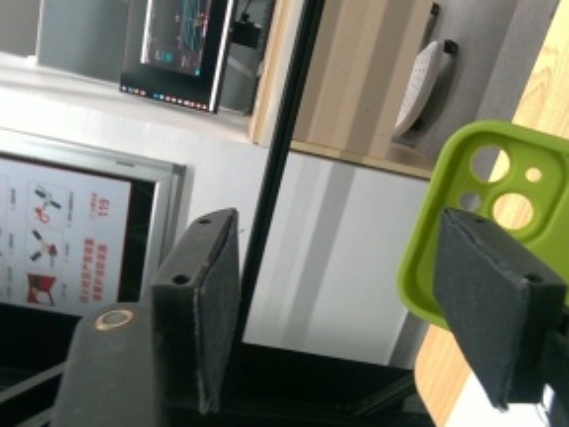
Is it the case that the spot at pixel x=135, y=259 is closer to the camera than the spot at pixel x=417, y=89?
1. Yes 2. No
1. Yes
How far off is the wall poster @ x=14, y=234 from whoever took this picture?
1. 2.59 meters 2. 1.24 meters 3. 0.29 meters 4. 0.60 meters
2. 1.24 meters
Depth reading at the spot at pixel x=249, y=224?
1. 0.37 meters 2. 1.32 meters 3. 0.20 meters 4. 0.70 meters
2. 1.32 meters
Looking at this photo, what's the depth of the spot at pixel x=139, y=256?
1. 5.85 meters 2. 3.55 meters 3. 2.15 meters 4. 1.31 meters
4. 1.31 meters
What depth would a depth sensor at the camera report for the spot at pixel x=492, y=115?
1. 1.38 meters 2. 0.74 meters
1. 1.38 meters
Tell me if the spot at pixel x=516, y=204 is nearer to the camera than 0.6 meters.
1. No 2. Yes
2. Yes
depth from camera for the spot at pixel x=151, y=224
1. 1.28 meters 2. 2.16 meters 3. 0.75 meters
1. 1.28 meters
